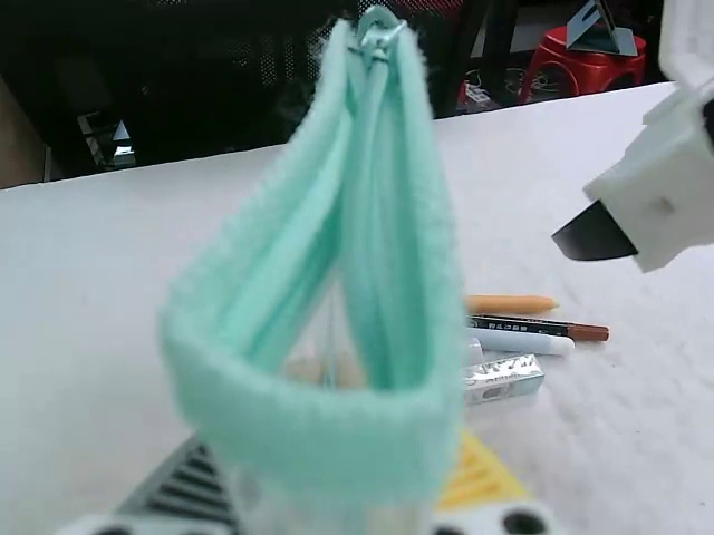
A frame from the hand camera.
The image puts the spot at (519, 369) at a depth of 27.7cm.
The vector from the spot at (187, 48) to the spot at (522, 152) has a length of 35.0cm.
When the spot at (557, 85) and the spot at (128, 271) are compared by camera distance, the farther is the spot at (557, 85).
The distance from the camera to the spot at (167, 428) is 26.7cm.
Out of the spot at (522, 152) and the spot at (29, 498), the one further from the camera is the spot at (522, 152).
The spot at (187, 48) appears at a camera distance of 51.8cm.
